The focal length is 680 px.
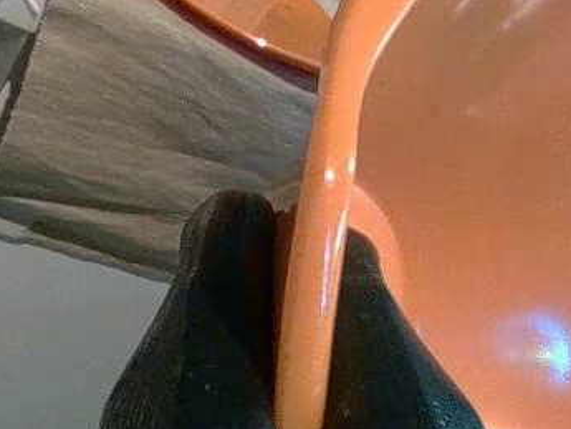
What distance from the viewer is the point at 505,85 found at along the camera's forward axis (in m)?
0.187

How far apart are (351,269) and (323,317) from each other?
1.2 centimetres

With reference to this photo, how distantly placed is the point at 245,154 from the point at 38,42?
0.511ft

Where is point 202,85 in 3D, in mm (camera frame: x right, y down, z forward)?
(-51, -79, 405)

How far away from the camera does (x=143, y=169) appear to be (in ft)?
1.423

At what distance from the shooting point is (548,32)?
177 mm

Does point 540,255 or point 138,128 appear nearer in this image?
point 540,255

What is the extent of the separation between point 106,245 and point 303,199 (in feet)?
1.428

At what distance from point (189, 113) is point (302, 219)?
1.172 feet

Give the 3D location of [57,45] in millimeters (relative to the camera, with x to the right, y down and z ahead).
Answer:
(-127, -94, 357)

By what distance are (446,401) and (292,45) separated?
0.399m

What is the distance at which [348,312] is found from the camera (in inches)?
2.81

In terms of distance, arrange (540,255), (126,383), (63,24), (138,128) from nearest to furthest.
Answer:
(126,383) < (540,255) < (63,24) < (138,128)

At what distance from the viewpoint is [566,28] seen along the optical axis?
0.177 m

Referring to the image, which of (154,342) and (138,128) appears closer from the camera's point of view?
(154,342)

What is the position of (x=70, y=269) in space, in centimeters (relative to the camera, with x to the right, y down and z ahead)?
(-16.4, 4.2, 49.7)

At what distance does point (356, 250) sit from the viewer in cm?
8.1

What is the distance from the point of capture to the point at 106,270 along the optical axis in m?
0.508

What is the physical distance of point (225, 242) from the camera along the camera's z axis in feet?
0.262

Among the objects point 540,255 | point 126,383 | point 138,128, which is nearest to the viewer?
point 126,383

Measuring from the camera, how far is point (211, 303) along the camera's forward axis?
0.069 metres

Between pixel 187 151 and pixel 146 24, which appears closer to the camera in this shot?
pixel 146 24

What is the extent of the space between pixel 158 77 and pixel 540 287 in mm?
253
